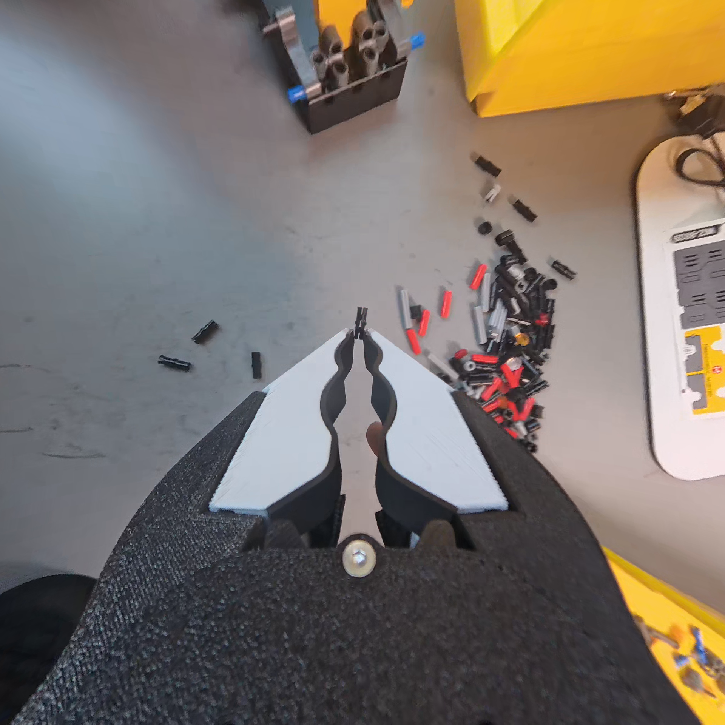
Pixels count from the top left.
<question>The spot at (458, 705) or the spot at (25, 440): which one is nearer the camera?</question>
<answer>The spot at (458, 705)</answer>
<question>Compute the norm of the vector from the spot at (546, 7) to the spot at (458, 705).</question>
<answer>19.4 cm</answer>
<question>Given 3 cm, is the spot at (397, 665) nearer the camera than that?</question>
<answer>No</answer>
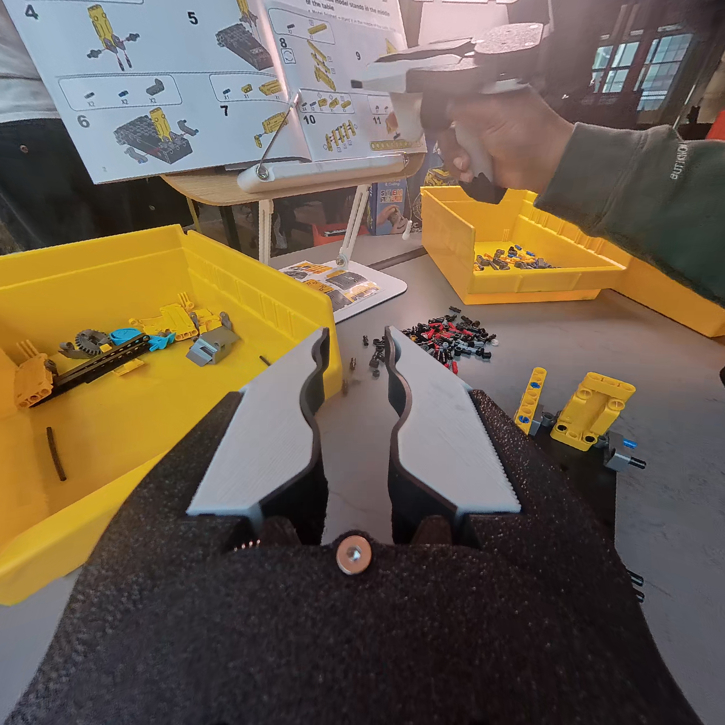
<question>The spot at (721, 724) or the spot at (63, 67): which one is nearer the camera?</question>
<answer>The spot at (721, 724)</answer>
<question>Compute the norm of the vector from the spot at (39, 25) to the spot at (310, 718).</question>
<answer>35.9 cm</answer>
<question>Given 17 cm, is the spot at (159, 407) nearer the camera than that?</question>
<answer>No</answer>
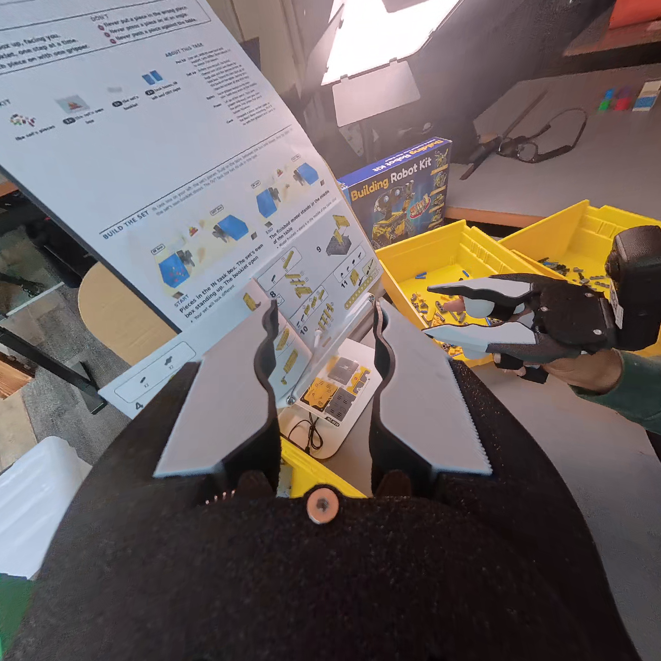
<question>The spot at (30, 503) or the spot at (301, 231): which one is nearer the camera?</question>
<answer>The spot at (301, 231)</answer>
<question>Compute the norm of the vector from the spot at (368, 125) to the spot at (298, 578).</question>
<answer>70.0 cm</answer>
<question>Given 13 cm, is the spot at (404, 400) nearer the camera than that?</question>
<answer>Yes</answer>
